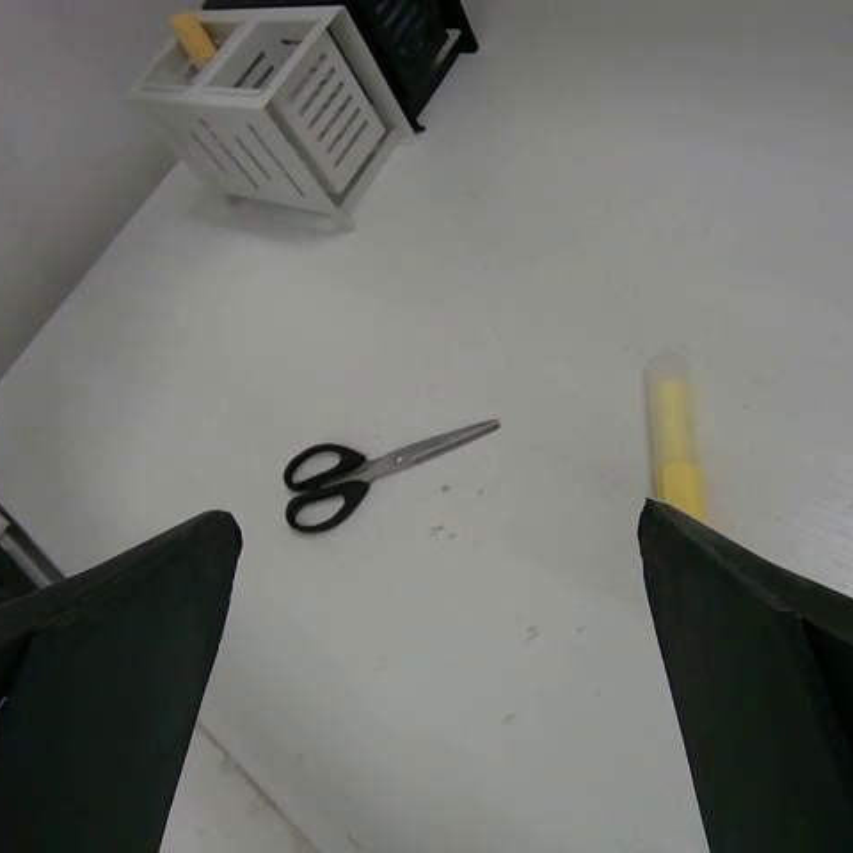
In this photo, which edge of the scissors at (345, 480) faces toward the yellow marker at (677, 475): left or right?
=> Right
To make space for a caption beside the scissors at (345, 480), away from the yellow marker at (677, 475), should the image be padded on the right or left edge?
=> Left
